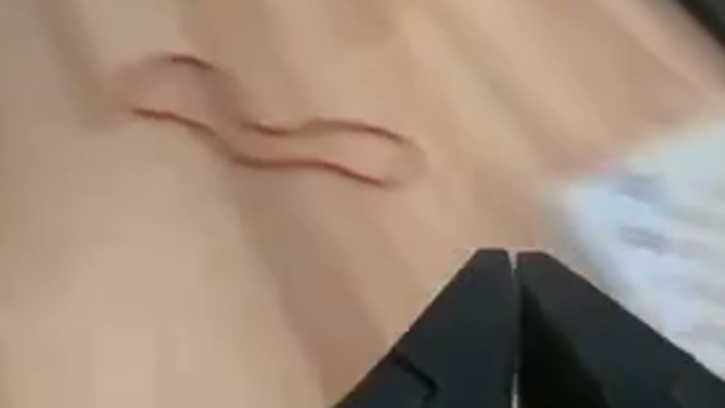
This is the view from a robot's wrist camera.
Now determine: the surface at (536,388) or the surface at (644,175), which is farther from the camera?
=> surface at (644,175)
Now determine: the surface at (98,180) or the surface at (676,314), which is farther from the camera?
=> surface at (98,180)
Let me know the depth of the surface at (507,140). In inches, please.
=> 16.2
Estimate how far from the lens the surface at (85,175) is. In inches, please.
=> 15.7
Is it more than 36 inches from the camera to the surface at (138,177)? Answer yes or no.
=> no
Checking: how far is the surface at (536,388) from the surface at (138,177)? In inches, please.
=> 13.2
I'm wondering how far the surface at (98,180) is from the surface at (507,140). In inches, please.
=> 7.5
